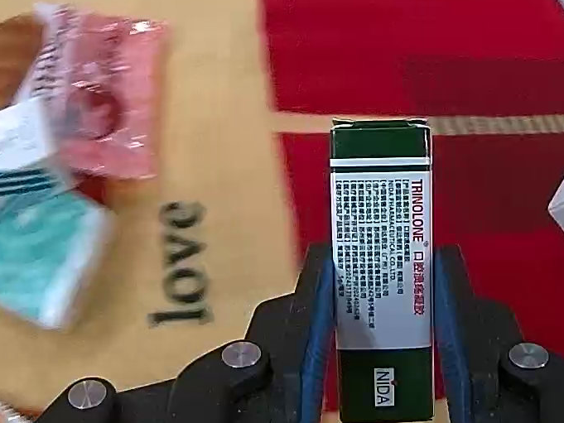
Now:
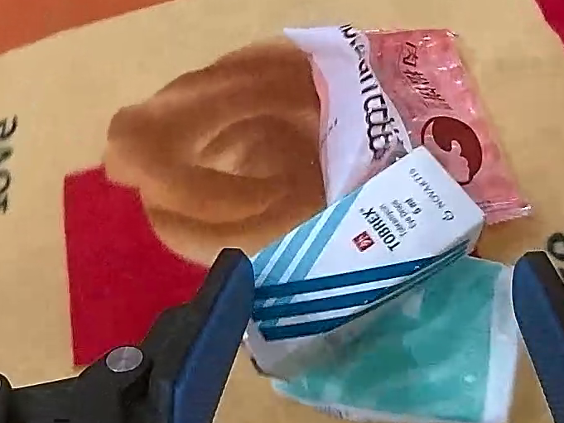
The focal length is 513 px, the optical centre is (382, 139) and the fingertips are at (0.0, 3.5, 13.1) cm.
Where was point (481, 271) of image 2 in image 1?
[77, 205]
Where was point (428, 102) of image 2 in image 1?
[99, 73]
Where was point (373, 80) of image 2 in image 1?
[54, 48]
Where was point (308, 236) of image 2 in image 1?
out of view
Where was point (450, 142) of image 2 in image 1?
[98, 106]
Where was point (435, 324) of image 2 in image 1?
[34, 236]
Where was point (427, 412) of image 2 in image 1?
[12, 299]
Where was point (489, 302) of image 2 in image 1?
[76, 232]
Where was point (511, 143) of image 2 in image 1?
[171, 122]
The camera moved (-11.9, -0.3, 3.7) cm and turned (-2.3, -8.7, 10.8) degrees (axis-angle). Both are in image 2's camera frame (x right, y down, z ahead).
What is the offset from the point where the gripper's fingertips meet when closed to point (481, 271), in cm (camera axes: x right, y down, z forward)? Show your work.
In image 1: (77, 205)
Lens distortion: too large to triangulate
Estimated depth ≈ 15.6 cm
Right of the camera ≈ 3.1 cm
Down from the camera ≈ 4.2 cm
Offset = (right, down, depth) - fingertips = (3.1, 4.2, 15.6) - (0.0, 3.5, 13.1) = (3.1, 0.7, 2.5) cm
Between the fingers? no
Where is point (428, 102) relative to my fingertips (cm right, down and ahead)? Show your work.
In image 1: (99, 73)
Lens distortion: too large to triangulate
Estimated depth ≈ 19.0 cm
Right of the camera = (x - centre x) × depth / focal length = (428 - 382) × 19.0 / 513 = 1.7 cm
Down from the camera = (y - centre y) × depth / focal length = (102 - 139) × 19.0 / 513 = -1.4 cm
Offset = (right, down, depth) - fingertips = (1.7, -1.4, 19.0) - (0.0, 3.5, 13.1) = (1.7, -4.9, 5.9) cm
Between the fingers? no
